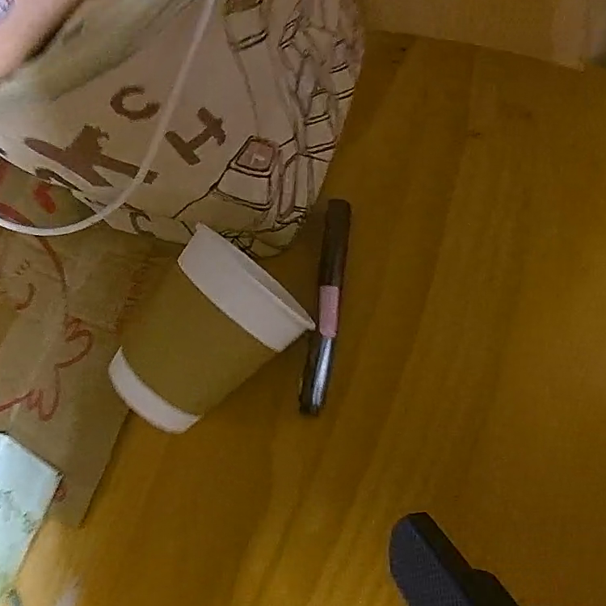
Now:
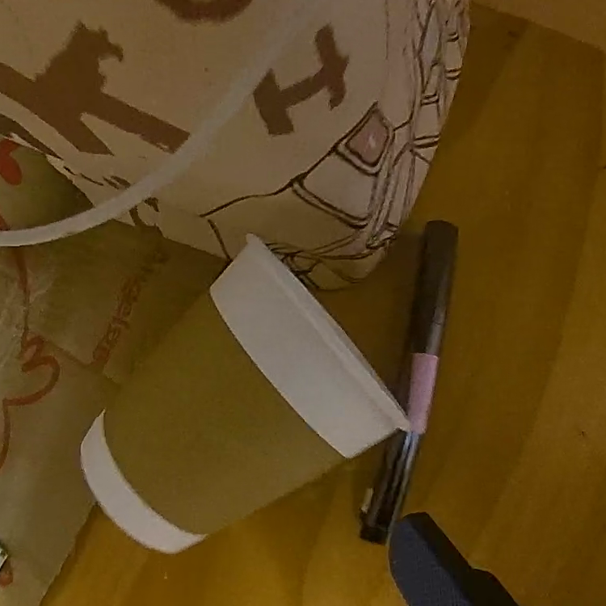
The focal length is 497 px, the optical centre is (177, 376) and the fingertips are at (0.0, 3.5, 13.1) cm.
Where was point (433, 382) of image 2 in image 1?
[336, 304]
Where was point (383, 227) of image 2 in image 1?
[290, 209]
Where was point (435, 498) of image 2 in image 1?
[353, 391]
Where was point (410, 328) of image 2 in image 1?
[320, 272]
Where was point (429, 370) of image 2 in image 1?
[332, 296]
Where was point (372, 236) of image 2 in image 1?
[280, 215]
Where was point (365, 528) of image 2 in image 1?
[302, 406]
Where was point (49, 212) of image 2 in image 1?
[71, 221]
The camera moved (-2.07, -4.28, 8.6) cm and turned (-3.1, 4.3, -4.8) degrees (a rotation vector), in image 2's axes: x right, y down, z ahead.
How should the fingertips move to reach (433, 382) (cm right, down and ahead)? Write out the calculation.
Match in image 1: (336, 304)
Lens distortion: too large to triangulate
Depth ≈ 14.8 cm
Right of the camera ≈ 8.4 cm
Down from the camera ≈ 0.2 cm
Offset = (right, down, depth) - fingertips = (8.4, 0.2, 14.8) - (0.0, 3.5, 13.1) = (8.4, -3.3, 1.7) cm
Is that point where the fingertips would close? no
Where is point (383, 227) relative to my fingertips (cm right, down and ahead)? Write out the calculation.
Match in image 1: (290, 209)
Lens distortion: noticeable, but triangulation still works here
Without the rotation = (290, 209) rotated by (3.1, -4.3, 4.8) degrees = (268, 190)
Parallax in x = 268 - 383 = -115 px
Pixels from centre = 268 - 177 = 91 px
Depth = (focal length * move right - pixels from centre * move ahead) / parallax = (497 * (-2.07) - 91 * 8.6) / (-115) = (-1028.79 - 782.6) / (-115) = -1811.39 / (-115) = 15.8 cm
Right of the camera ≈ 7.2 cm
Down from the camera ≈ -5.2 cm
Offset = (right, down, depth) - fingertips = (7.2, -5.2, 15.8) - (0.0, 3.5, 13.1) = (7.2, -8.7, 2.7) cm
Is that point where the fingertips would close? no
